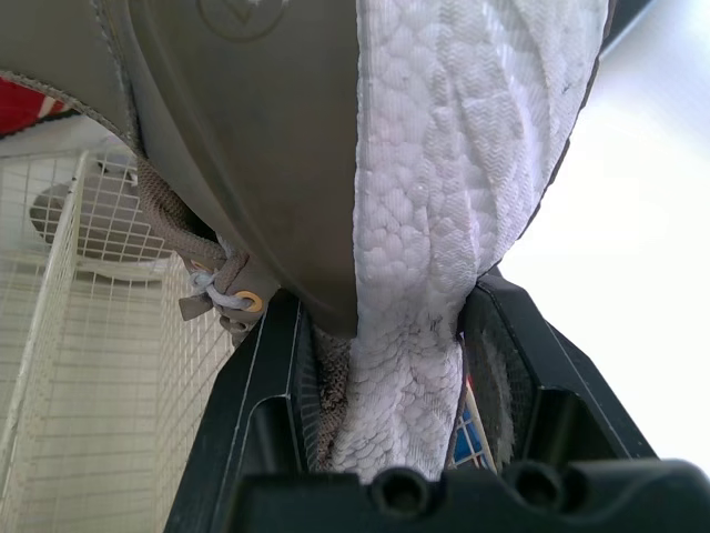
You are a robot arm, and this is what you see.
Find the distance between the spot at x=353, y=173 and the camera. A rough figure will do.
6 centimetres
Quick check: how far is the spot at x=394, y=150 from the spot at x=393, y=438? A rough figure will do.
7 centimetres
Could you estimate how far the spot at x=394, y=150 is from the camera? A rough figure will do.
6 centimetres
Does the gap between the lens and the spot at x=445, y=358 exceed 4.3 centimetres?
yep
